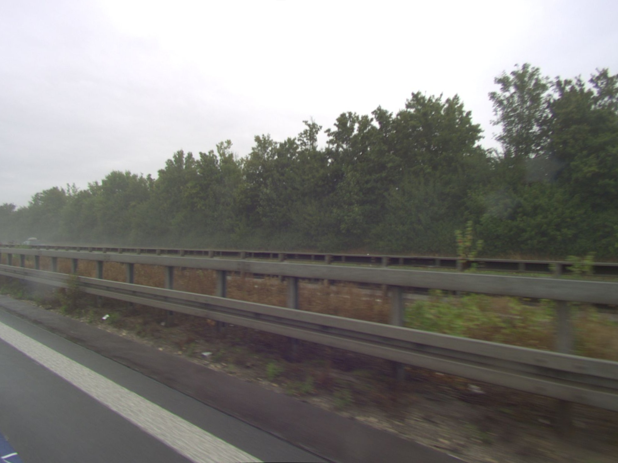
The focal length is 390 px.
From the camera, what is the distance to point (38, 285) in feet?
33.3

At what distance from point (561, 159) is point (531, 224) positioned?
5.30 m

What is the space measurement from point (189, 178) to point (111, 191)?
938 inches

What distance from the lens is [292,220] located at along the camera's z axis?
38038 mm

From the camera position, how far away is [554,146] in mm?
25135

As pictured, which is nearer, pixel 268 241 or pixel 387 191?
pixel 387 191

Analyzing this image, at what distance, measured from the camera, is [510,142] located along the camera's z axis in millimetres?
28068

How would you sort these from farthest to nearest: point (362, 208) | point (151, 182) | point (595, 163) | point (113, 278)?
point (151, 182)
point (362, 208)
point (595, 163)
point (113, 278)

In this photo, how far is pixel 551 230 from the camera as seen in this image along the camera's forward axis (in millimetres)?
23546

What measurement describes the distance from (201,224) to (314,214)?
61.5 ft

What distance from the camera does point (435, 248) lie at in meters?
28.6

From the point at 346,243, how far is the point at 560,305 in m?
30.3

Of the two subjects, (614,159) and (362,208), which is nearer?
(614,159)

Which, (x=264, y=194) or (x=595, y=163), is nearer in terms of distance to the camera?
(x=595, y=163)

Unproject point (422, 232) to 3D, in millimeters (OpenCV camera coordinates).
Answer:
(8370, 53, 29222)

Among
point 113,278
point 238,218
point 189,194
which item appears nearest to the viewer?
point 113,278

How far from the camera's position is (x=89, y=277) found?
921 cm

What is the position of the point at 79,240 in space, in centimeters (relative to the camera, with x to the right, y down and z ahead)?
(-4158, 155, 6716)

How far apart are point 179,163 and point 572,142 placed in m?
45.3

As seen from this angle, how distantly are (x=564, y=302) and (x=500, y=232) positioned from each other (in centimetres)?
2501

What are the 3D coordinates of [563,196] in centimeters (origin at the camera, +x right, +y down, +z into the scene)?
(1491, -203, 2371)

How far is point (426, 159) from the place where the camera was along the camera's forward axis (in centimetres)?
3076

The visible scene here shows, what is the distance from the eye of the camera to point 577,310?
2878mm
